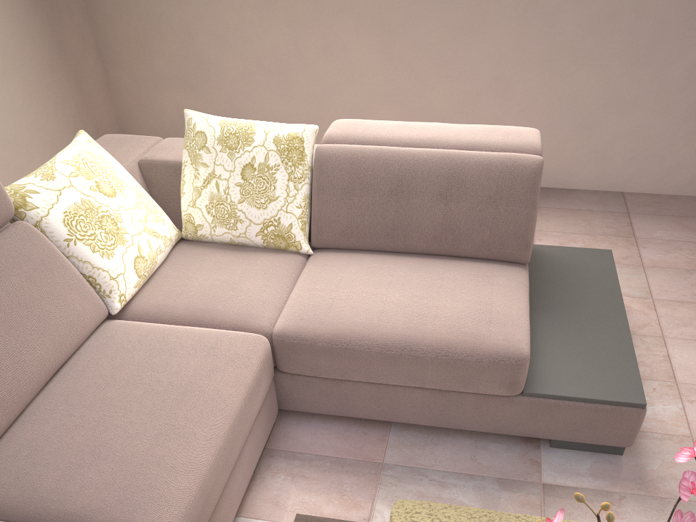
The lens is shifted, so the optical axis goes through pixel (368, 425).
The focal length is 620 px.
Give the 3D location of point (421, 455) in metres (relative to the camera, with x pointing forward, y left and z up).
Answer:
(2.02, -0.17, -0.10)

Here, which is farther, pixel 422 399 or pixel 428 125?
pixel 428 125

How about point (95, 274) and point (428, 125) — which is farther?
point (428, 125)

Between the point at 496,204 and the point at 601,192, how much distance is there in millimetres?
1790

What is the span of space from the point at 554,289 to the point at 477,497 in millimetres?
919

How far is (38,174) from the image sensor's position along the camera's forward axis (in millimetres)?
1820

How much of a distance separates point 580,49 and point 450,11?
0.68 meters

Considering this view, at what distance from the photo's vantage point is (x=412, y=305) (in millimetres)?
1939

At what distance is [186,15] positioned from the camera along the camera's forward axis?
330 centimetres

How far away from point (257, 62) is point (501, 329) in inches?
99.0

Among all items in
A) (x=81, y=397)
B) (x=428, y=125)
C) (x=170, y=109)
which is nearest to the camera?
(x=81, y=397)

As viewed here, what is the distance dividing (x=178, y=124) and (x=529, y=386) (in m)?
2.96

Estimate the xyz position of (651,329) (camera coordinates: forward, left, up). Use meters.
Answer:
(2.51, -1.15, 0.39)

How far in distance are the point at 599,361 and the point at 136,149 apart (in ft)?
6.32

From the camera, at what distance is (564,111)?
3.29 m

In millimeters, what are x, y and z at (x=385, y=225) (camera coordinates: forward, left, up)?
(2151, -59, 697)

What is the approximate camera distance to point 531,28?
3.06 metres

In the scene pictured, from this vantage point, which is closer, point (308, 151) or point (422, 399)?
point (422, 399)

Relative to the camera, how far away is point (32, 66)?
3.00 metres

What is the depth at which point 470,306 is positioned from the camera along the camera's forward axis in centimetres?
193

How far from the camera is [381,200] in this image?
2.13 metres

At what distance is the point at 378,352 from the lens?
1.85 meters

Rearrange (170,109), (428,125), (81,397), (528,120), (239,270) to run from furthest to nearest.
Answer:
(170,109)
(528,120)
(428,125)
(239,270)
(81,397)
